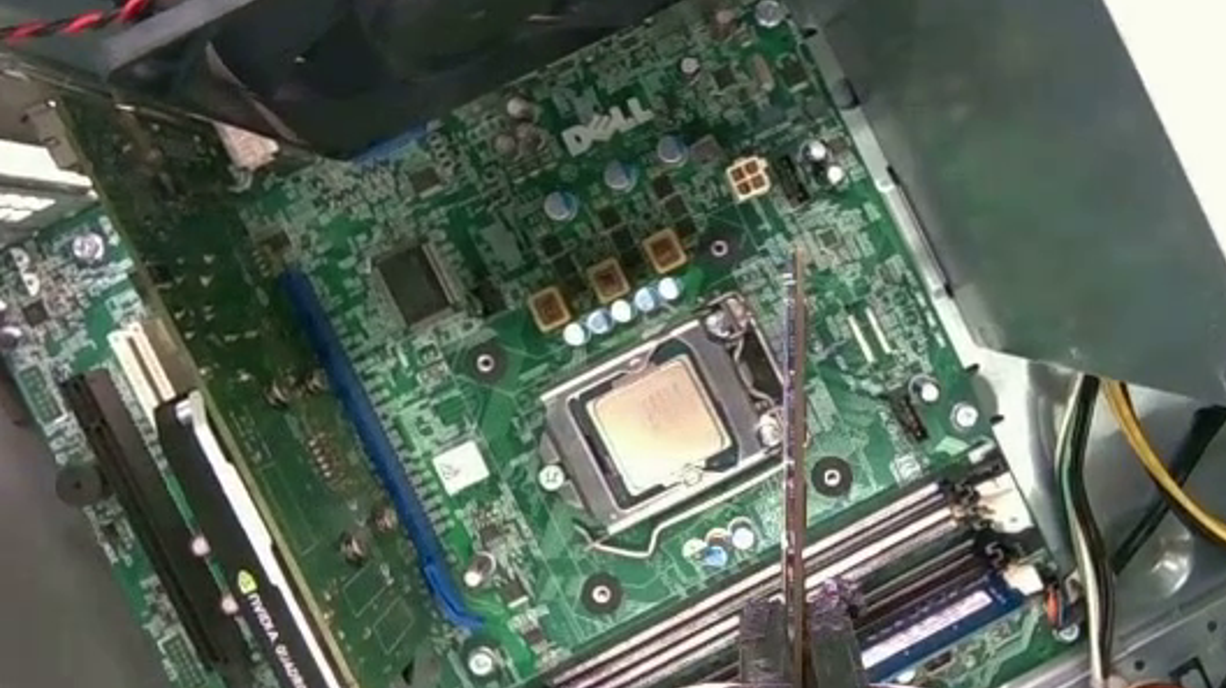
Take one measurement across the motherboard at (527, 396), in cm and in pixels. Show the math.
Real size ≈ 25.0 cm
Opposite edges: (63, 497), (935, 309)
Apparent size = √((935 - 63)² + (497 - 309)²) = 892 px
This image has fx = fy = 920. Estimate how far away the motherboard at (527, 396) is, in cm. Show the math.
Depth = focal length · real size / apparent size = 920 · 25.0 / 892 = 25.8 cm
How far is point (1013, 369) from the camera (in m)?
0.29
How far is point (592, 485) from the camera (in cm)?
26.2
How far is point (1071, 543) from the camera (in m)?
0.28
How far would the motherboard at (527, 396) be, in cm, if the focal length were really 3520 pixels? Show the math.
Depth = focal length · real size / apparent size = 3520 · 25.0 / 892 = 98.7 cm
